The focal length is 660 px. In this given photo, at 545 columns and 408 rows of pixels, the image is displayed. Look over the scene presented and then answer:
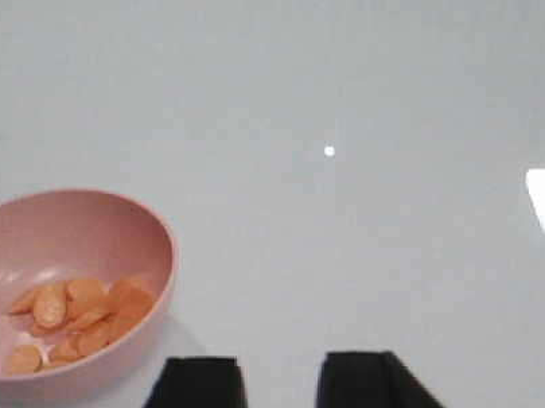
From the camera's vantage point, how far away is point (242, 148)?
521mm

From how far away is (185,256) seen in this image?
16.85 inches

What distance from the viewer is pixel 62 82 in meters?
0.596

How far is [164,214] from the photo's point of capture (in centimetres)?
46.0

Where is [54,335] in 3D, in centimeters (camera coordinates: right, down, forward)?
(-12.2, 7.4, 37.1)

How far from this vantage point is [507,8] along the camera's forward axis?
70.8cm

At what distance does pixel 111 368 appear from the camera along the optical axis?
1.042ft

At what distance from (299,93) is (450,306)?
0.839 feet

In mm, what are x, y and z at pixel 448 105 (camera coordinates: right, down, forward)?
(150, -83, 568)

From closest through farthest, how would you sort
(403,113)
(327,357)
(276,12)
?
(327,357) → (403,113) → (276,12)

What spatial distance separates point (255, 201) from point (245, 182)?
23 millimetres

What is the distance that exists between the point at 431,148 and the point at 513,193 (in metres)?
0.073

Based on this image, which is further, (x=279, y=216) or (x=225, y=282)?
(x=279, y=216)

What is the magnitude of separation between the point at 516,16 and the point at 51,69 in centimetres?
46.5

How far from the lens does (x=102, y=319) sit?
0.366m

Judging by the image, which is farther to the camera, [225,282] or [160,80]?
[160,80]

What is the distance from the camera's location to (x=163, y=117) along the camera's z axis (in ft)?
1.819

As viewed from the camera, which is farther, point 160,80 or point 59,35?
point 59,35

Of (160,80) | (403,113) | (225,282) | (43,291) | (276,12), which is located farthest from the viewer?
(276,12)

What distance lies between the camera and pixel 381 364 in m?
0.108

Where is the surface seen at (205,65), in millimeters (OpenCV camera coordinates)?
(-63, -129, 620)

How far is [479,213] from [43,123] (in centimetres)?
35.1

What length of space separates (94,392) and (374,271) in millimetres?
184
